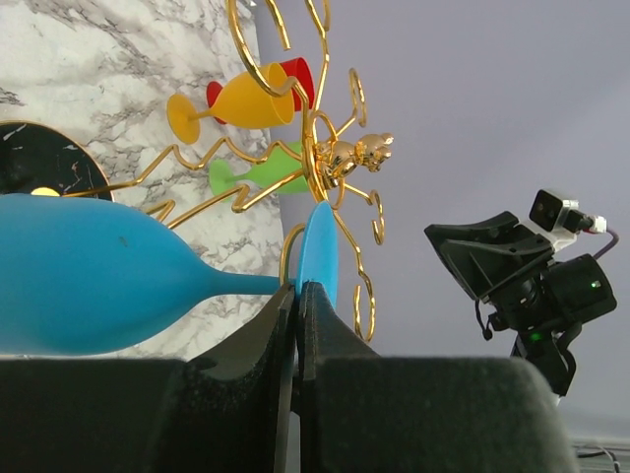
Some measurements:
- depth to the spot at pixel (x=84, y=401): 3 centimeters.
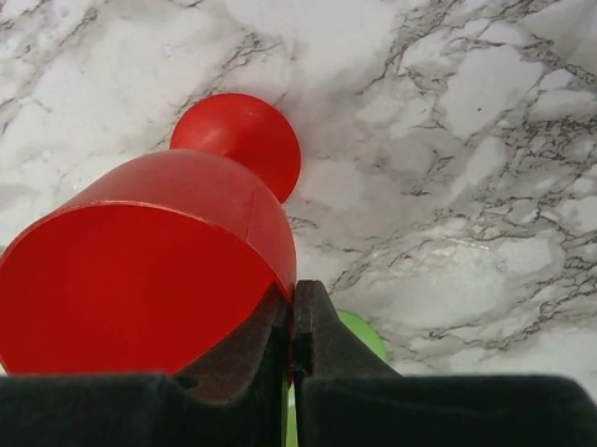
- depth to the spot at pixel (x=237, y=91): 29 centimeters.
